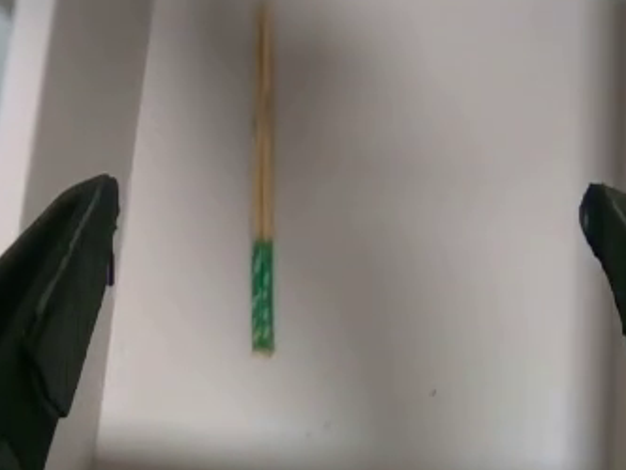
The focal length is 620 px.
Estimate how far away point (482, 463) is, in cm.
40.0
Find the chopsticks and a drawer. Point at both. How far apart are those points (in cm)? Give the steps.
Chopsticks: pixel (262, 177), depth ≈ 43.0 cm
Drawer: pixel (465, 254), depth ≈ 42.0 cm
Offset in the image plane ≈ 14.9 cm
Depth offset = 43.0 − 42.0 = 1.0 cm
Distance = √(offset in the image plane² + depth offset²) = √(14.9² + 1.0²) = 14.9 cm
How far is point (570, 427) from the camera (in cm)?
39.3
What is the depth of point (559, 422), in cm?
39.5
